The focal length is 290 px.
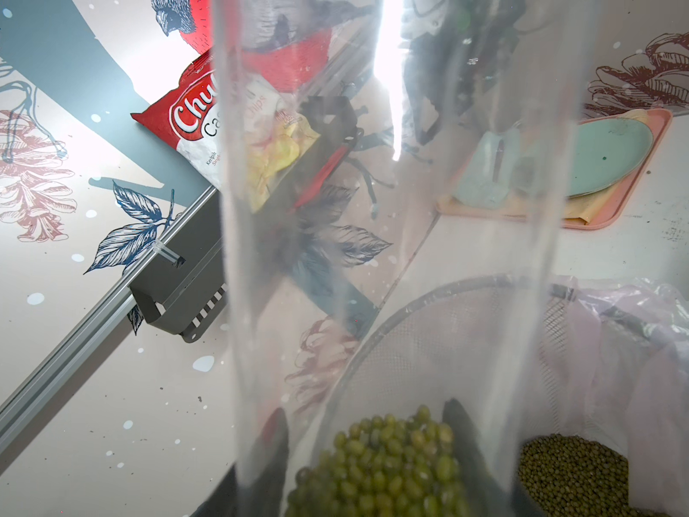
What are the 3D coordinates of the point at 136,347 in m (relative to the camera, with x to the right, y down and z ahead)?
(-0.340, 0.136, 0.499)

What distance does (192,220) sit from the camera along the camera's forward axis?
0.459m

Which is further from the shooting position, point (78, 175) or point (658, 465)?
point (78, 175)

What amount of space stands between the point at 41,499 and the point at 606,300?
737 millimetres

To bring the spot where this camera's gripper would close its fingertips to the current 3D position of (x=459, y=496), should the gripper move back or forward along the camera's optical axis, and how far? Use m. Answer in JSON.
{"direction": "back", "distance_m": 0.037}

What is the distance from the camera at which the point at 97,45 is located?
43.1cm

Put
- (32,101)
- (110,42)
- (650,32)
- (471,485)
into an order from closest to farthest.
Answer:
1. (471,485)
2. (32,101)
3. (110,42)
4. (650,32)

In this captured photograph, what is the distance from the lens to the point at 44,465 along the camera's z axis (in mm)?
459

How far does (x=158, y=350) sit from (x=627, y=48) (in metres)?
0.982

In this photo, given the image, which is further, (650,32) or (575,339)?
(650,32)

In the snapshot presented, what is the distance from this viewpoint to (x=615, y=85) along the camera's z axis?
0.555 m

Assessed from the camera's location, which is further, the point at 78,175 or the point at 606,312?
the point at 78,175

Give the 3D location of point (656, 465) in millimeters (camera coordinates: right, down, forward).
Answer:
(192, 119, 171)

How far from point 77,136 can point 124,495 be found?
21.39 inches

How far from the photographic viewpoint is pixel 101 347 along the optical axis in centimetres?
47.7

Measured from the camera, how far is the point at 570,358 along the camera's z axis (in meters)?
0.195

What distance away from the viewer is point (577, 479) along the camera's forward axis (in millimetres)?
287

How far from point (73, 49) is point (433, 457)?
2.038 feet

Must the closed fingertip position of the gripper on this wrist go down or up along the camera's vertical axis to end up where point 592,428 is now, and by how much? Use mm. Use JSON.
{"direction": "down", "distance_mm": 91}

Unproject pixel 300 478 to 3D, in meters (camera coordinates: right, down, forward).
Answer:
(-0.012, 0.056, 0.081)

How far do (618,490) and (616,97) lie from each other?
67.7 cm

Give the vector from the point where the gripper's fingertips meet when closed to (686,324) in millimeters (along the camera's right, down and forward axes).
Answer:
(180, -15, 52)

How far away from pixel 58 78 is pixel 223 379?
504mm

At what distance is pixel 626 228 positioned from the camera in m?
0.418

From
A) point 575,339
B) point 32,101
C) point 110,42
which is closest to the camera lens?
point 575,339

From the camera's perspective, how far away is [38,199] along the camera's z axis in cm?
42.3

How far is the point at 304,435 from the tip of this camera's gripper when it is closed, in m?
0.019
